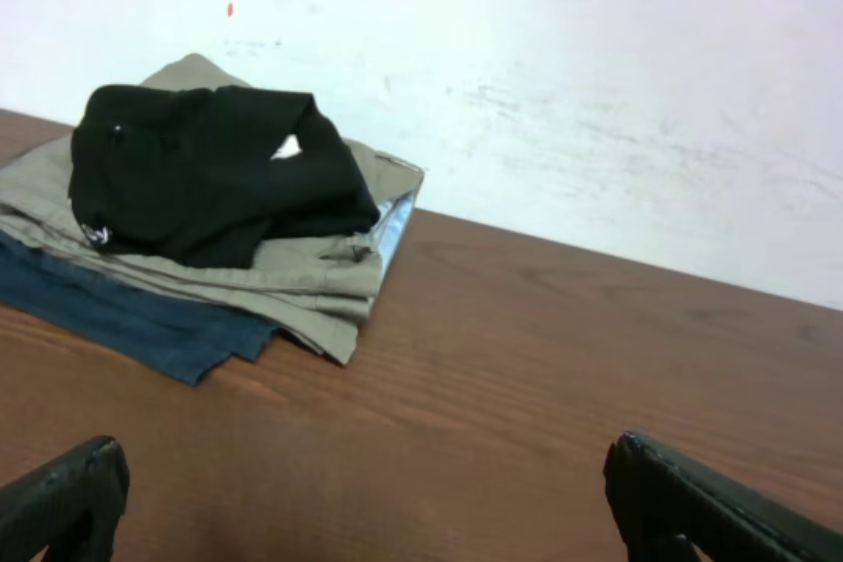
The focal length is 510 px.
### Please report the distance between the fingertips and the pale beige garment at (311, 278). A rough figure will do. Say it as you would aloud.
Two hundred forty-six millimetres

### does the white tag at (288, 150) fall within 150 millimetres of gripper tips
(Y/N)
N

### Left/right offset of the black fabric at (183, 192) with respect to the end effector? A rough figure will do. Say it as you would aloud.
Left: one hundred twenty-two millimetres

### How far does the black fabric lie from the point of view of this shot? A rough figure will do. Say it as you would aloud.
Three hundred thirty-four millimetres

